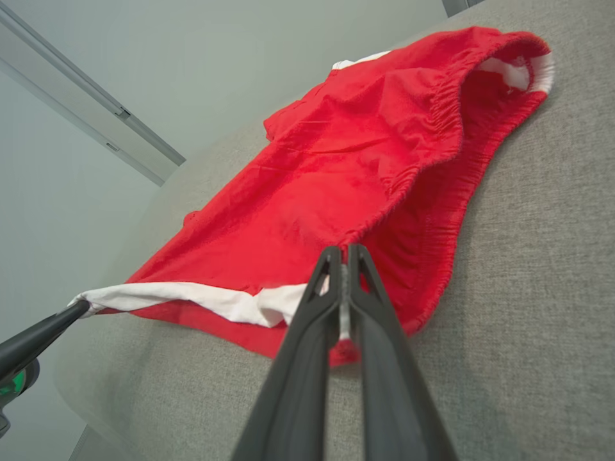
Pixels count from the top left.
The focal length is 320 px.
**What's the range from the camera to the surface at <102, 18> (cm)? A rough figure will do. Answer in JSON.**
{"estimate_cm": 75}

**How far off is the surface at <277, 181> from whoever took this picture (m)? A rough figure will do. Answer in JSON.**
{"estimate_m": 0.22}

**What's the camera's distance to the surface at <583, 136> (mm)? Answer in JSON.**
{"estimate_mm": 138}

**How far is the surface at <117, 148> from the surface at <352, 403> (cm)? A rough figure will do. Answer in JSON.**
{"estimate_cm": 108}

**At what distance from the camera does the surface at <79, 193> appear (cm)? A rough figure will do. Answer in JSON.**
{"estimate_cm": 91}

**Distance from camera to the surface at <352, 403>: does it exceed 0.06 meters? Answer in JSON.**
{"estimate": true}

